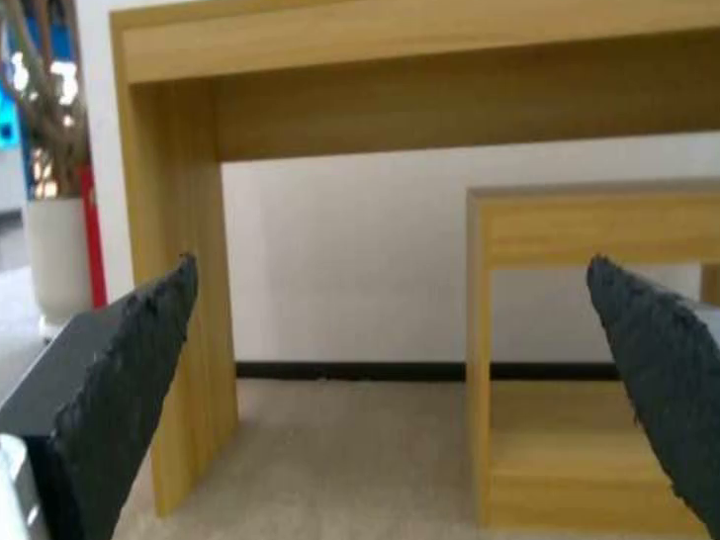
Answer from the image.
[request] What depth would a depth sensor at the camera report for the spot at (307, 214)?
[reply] 1.508 m
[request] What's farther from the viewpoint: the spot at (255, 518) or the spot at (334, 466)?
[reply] The spot at (334, 466)
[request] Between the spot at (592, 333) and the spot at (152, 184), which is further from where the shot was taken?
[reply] The spot at (592, 333)
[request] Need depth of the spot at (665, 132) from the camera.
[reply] 1.049 m
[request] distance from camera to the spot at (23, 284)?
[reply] 3.132 m
